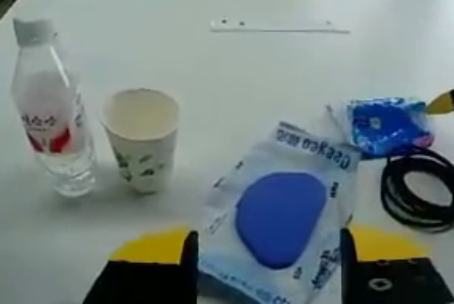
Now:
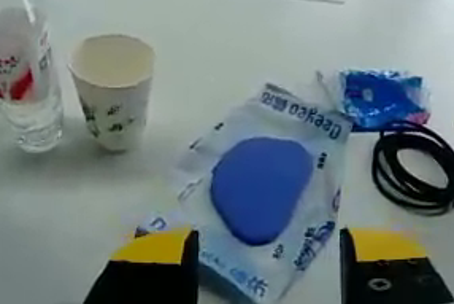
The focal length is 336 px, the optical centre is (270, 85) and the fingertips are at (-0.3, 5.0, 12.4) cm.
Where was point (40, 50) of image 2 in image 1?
[75, 109]
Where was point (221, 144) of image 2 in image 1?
[242, 181]
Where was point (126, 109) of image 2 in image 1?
[156, 156]
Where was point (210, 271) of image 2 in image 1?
[238, 292]
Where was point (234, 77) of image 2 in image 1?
[250, 116]
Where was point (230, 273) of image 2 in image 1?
[256, 293]
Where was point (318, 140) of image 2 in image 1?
[330, 171]
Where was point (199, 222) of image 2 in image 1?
[226, 251]
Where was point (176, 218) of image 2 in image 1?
[206, 249]
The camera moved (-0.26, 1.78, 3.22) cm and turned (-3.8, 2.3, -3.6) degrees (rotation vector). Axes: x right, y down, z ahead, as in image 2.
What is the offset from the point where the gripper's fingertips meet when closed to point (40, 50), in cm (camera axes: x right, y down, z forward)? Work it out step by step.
Same point in image 1: (75, 109)
Lens distortion: too large to triangulate
Depth ≈ 19.0 cm
Right of the camera ≈ -15.7 cm
Down from the camera ≈ -2.4 cm
From the fingertips = (right, down, depth) - fingertips = (-15.7, -2.4, 19.0) - (-0.3, 5.0, 12.4) = (-15.4, -7.4, 6.6) cm
Is that point where the fingertips would close? no
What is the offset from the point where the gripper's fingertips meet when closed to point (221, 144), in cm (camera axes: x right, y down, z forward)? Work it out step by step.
Same point in image 1: (242, 181)
Lens distortion: too large to triangulate
Depth ≈ 28.2 cm
Right of the camera = (x - centre x) * depth / focal length = (221 - 270) * 28.2 / 336 = -4.1 cm
Down from the camera = (y - centre y) * depth / focal length = (144 - 85) * 28.2 / 336 = 5.0 cm
From the fingertips = (right, down, depth) - fingertips = (-4.1, 5.0, 28.2) - (-0.3, 5.0, 12.4) = (-3.8, 0.0, 15.8) cm
Is that point where the fingertips would close? no
